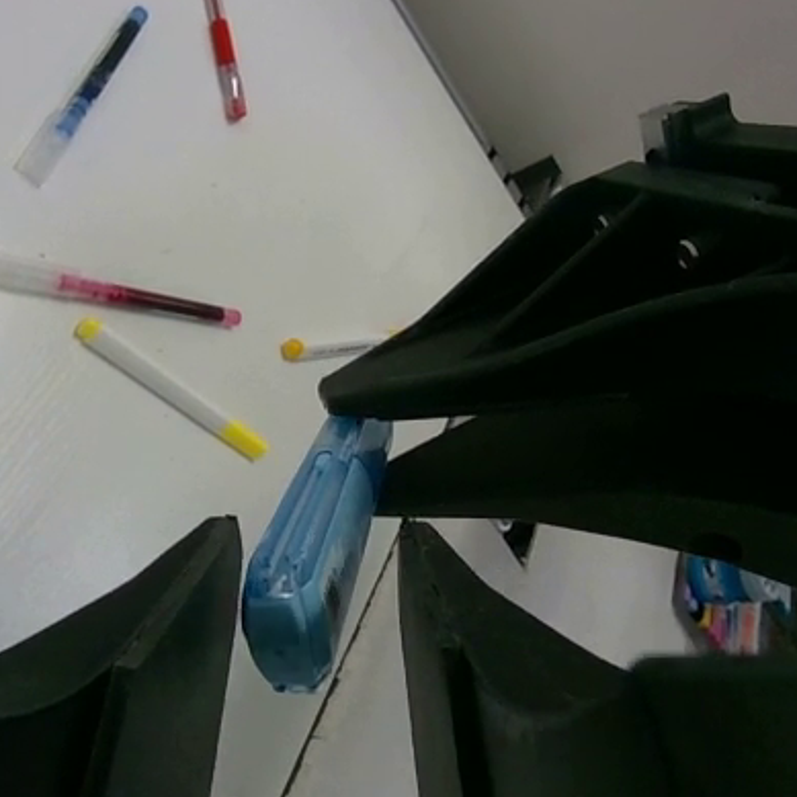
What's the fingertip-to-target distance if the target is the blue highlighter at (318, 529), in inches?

0.5 inches from the fingertips.

